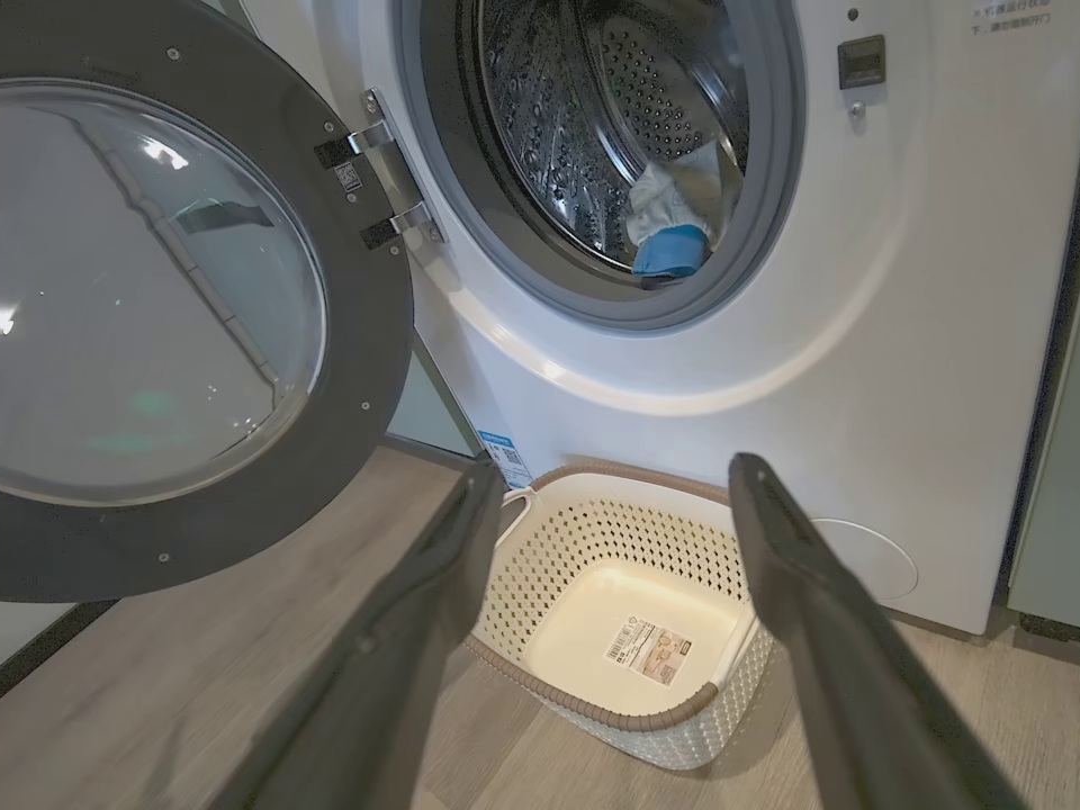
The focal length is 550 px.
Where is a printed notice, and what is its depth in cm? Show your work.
Position in the image: (647, 650)
Endpoints: (618, 633), (681, 665)
Size in the image = √((681 − 618)² + (665 − 633)²) = 71 px
Real size ≈ 7.4 cm
Distance = focal length × real size / size in the image = 550 × 7.4 / 71 = 57.3 cm
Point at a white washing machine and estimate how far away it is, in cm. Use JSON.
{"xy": [837, 356], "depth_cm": 35.5}
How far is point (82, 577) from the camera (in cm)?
38.8
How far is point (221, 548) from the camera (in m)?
0.46
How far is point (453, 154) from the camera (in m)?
0.46
